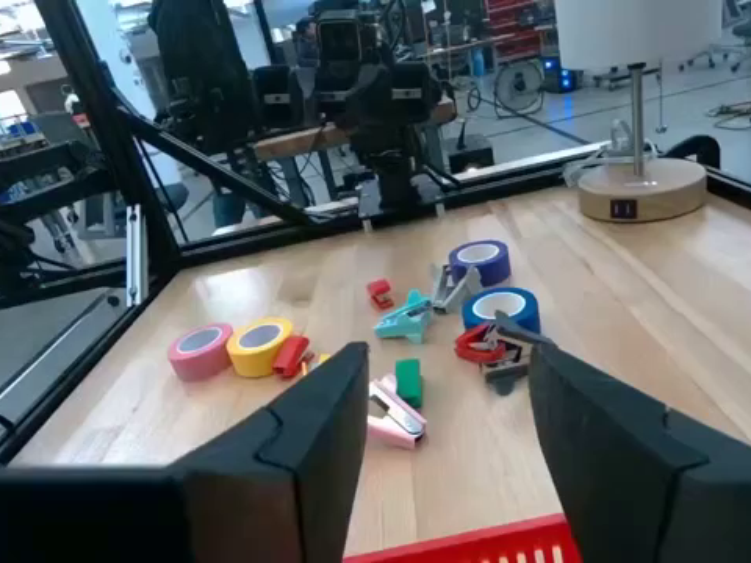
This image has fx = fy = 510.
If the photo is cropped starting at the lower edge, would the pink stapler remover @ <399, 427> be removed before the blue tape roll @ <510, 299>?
yes
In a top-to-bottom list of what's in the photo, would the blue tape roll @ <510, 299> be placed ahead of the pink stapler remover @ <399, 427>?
yes
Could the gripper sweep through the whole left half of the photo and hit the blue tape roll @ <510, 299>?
no
